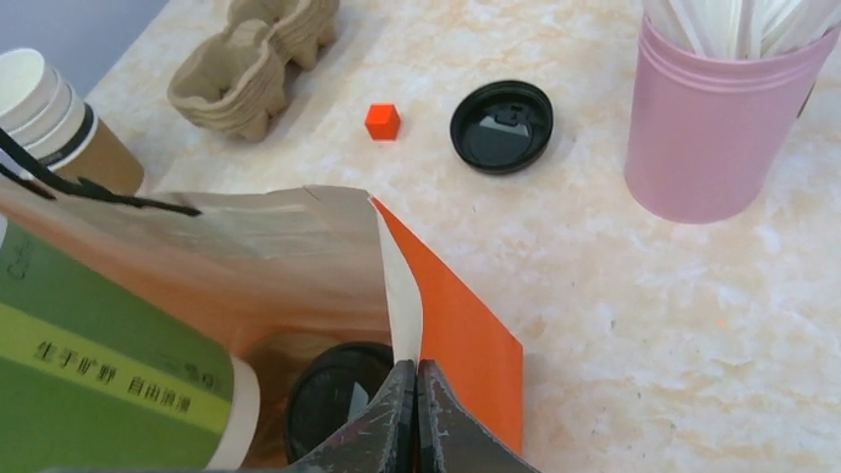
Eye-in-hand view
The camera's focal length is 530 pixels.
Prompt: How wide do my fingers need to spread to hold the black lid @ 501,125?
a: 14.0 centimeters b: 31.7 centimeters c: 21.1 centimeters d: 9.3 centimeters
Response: d

